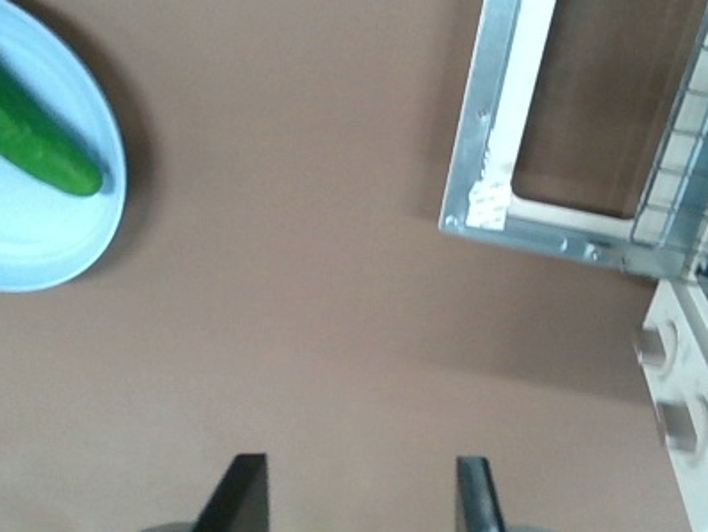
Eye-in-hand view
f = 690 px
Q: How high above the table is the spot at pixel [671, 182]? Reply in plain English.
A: Its height is 3.7 cm.
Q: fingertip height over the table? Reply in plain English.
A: The drop is 33.6 cm.
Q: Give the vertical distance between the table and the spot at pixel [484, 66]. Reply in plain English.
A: It's 3.3 cm up.
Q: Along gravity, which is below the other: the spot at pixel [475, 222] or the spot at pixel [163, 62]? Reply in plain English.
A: The spot at pixel [163, 62] is lower.
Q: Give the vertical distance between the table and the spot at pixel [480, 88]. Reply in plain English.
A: It's 3.3 cm up.
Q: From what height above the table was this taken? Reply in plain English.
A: The camera is at 44.9 cm.
